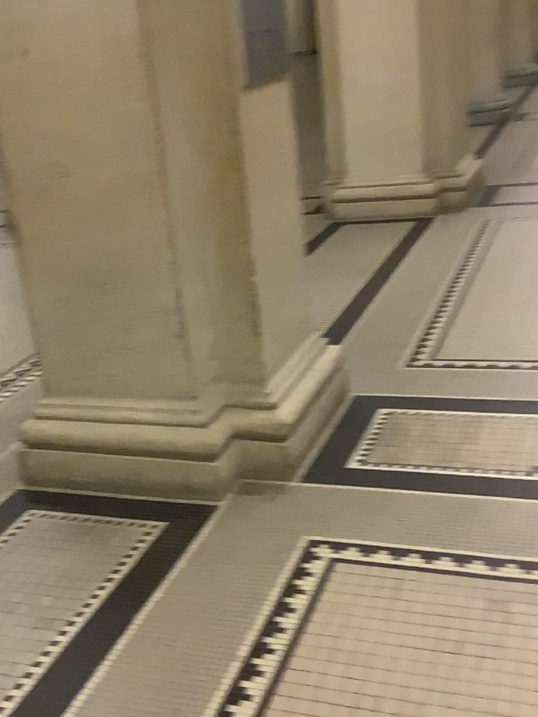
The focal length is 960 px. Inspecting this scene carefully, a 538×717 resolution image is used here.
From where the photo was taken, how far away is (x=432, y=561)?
8.14 feet

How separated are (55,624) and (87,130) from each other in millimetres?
1354

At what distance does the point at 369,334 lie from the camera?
421 cm

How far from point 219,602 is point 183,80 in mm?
1439

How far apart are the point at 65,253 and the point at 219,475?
817 mm

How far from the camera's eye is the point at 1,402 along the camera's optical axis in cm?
386

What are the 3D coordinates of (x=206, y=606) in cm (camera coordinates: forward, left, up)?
(237, 16, -61)

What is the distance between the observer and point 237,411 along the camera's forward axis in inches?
117

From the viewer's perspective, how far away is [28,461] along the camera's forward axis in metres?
3.08

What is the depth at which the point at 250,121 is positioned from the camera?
290cm

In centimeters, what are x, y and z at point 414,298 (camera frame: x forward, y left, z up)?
(466, -70, 29)

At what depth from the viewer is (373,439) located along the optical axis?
10.5 feet

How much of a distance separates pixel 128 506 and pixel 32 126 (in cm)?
116

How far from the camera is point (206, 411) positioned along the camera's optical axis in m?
2.97

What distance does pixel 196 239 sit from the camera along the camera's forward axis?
2.88 meters

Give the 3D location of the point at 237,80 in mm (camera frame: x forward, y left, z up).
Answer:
(2839, 93, 819)
